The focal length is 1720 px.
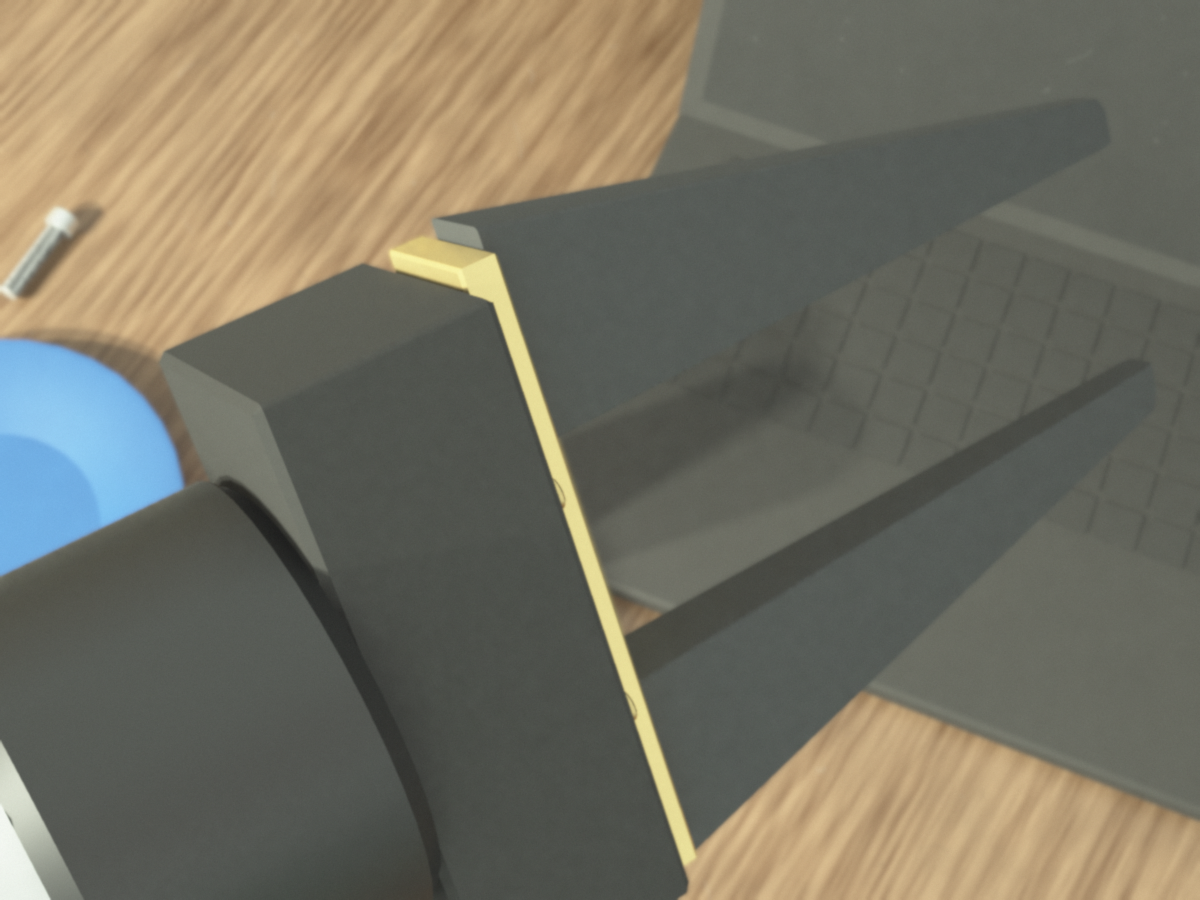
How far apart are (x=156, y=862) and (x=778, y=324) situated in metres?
0.53

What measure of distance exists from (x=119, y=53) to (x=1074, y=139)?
590 mm

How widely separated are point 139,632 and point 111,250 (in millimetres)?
561

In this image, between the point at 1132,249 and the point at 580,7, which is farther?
the point at 580,7

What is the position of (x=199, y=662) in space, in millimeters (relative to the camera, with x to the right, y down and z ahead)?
(-46, 25, 199)

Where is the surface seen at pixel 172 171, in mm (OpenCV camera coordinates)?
(-186, -121, 746)

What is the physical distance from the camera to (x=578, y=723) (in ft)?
0.76

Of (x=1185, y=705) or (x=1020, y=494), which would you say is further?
(x=1185, y=705)

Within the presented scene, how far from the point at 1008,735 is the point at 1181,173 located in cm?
23.5

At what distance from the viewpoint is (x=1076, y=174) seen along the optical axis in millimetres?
698

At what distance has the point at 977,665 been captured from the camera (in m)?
0.64

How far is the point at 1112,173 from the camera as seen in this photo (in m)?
0.69

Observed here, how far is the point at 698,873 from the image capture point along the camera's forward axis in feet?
2.03

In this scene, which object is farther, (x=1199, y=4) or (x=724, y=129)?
(x=724, y=129)

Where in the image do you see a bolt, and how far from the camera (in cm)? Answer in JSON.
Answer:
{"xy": [41, 250], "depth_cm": 71.9}

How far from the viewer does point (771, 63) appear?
716 mm

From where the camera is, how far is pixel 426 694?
0.22 metres

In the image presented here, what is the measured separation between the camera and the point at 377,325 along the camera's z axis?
0.21 metres
